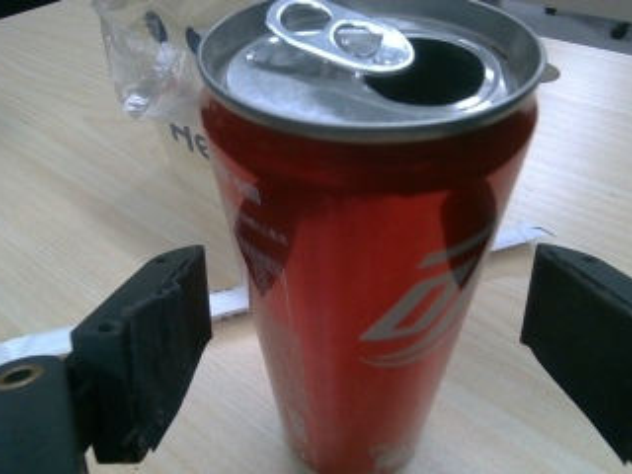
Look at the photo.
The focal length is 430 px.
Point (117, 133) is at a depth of 0.326 m.
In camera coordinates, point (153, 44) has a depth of 0.188 m.
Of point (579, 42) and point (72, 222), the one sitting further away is point (579, 42).
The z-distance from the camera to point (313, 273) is 0.086 m.
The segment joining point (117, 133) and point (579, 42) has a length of 2.194 m.
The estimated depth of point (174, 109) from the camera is 0.181 m.
